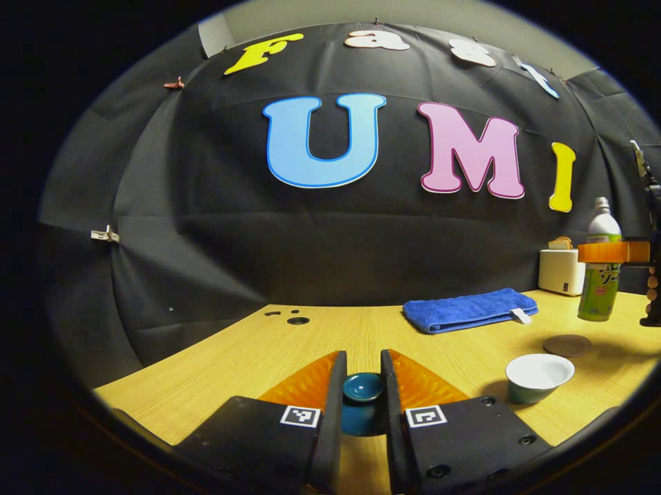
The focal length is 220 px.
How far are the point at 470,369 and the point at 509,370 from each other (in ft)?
0.33

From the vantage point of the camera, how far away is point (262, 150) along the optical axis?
1.705ft

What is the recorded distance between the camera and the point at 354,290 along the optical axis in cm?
60.6

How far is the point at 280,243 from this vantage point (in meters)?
0.58

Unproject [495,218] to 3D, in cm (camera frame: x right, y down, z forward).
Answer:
(48.4, -10.3, 51.6)

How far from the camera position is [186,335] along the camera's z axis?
53.9 cm

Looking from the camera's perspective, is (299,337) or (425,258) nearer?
(299,337)

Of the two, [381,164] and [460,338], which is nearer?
[460,338]

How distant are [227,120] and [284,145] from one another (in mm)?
230

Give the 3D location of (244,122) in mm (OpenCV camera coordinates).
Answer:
(-263, -402, 501)

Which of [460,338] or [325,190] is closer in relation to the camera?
[460,338]

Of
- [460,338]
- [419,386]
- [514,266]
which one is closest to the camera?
[419,386]

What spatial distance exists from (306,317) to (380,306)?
22.1 cm

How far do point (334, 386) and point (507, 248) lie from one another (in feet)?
2.33

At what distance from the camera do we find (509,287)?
55.5 cm

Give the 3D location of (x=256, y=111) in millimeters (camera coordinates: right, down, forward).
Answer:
(-231, -440, 494)

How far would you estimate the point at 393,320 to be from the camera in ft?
1.61

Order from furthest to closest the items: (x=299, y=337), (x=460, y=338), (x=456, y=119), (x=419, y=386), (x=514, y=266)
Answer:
(x=514, y=266)
(x=456, y=119)
(x=299, y=337)
(x=460, y=338)
(x=419, y=386)

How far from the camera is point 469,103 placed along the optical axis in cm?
43.7

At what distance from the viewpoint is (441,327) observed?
0.39m

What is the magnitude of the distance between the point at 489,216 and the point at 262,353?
2.260 ft

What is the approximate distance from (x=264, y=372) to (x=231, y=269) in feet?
1.36

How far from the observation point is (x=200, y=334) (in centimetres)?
56.2
